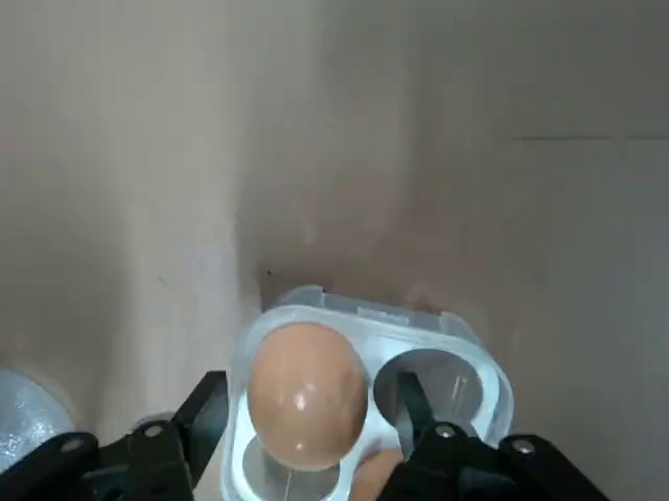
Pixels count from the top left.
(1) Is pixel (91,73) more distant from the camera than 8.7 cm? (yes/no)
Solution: Yes.
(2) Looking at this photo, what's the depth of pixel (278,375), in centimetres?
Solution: 12.7 cm or so.
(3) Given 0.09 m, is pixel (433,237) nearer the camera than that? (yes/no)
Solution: No.
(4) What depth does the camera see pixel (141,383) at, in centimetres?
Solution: Pixel (141,383) sits about 20.4 cm away.
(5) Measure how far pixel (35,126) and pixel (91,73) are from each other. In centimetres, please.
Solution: Roughly 3.7 cm.
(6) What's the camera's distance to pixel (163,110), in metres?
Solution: Approximately 0.173 m.
